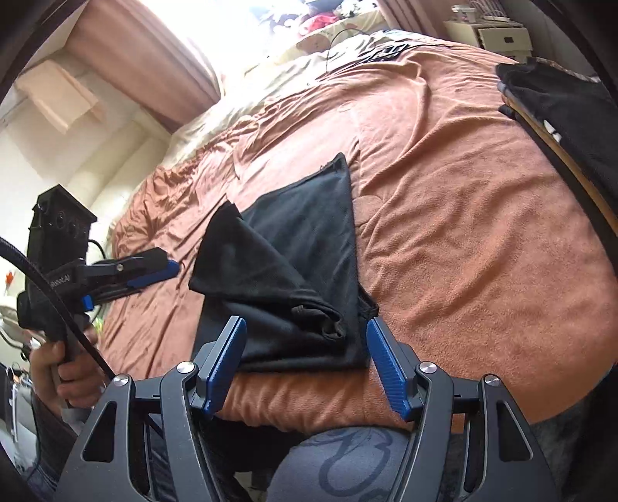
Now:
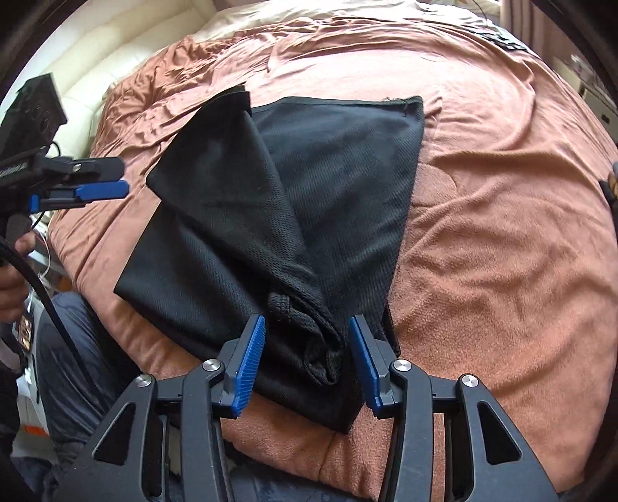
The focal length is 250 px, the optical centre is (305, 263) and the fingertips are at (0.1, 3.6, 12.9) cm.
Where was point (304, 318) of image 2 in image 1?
[313, 311]
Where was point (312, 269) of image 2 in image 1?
[313, 289]
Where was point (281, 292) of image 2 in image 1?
[297, 305]
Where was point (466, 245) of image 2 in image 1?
[397, 230]
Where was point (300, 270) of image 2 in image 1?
[305, 291]
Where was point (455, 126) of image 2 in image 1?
[372, 158]
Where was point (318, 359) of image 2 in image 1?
[331, 330]
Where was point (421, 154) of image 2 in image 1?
[354, 192]
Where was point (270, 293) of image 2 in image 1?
[291, 308]
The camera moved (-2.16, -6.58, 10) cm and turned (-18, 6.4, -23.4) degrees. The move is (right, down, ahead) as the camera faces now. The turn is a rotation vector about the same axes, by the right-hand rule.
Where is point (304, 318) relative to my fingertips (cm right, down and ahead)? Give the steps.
In image 1: (313, 311)
Lens distortion: small
With the camera's turn undone = (313, 311) rotated by (18, -6.4, 23.4) degrees = (282, 227)
Disparity in y = 227 − 318 = -91 px
Pixels from centre = 227 − 263 = -36 px
Depth = (focal length × move down − pixels from centre × move ahead) / disparity = (250 × (-6.58) − (-36) × 10) / (-91) = (-1645 − (-360)) / (-91) = -1285 / (-91) = 14.1 cm
Right of the camera = (x − centre x) × depth / focal length = (304 − 305) × 14.1 / 250 = -0.1 cm
Down from the camera = (y − centre y) × depth / focal length = (318 − 263) × 14.1 / 250 = 3.1 cm
From the fingertips = (right, down, depth) − fingertips = (-0.1, 3.1, 14.1) − (0.1, 3.6, 12.9) = (-0.2, -0.5, 1.2) cm
Is that point where the fingertips would close? maybe
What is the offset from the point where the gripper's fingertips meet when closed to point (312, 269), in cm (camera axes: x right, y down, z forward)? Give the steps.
In image 1: (313, 289)
Lens distortion: small
With the camera's turn undone = (313, 289) rotated by (18, -6.4, 23.4) degrees = (290, 207)
Disparity in y = 207 − 269 = -62 px
Pixels from centre = 207 − 263 = -56 px
Depth = (focal length × move down − pixels from centre × move ahead) / disparity = (250 × (-6.58) − (-56) × 10) / (-62) = (-1645 − (-560)) / (-62) = -1085 / (-62) = 17.5 cm
Right of the camera = (x − centre x) × depth / focal length = (312 − 305) × 17.5 / 250 = 0.5 cm
Down from the camera = (y − centre y) × depth / focal length = (269 − 263) × 17.5 / 250 = 0.4 cm
From the fingertips = (right, down, depth) − fingertips = (0.5, 0.4, 17.5) − (0.1, 3.6, 12.9) = (0.4, -3.2, 4.6) cm
Is that point where the fingertips would close? no
